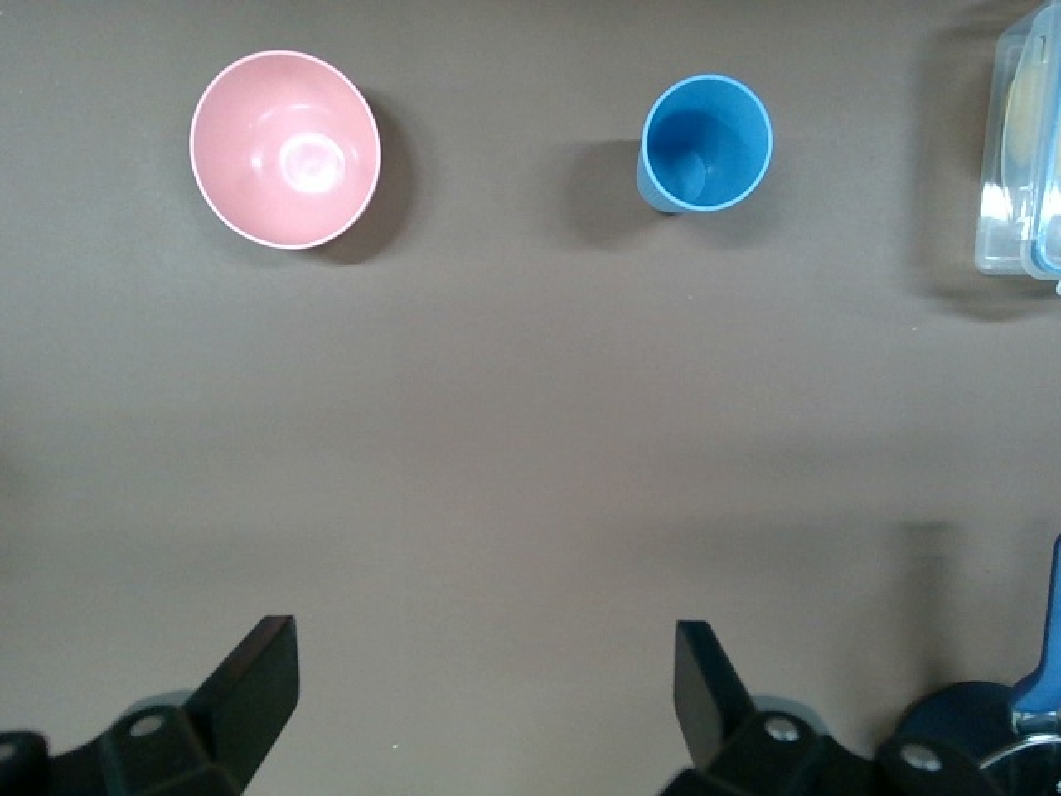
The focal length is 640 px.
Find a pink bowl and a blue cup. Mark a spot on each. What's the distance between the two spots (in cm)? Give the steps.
Pink bowl: pixel (285, 136), depth: about 48.8 cm
Blue cup: pixel (708, 133), depth: about 46.4 cm
Difference across the image: about 31.7 cm
Depth difference = 48.8 - 46.4 = 2.4 cm
Total distance = sqrt(difference across the image^2 + depth difference^2) = sqrt(31.7^2 + 2.4^2) = 31.8 cm
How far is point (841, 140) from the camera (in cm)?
50.4
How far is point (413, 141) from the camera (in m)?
0.503
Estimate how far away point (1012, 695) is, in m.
0.497
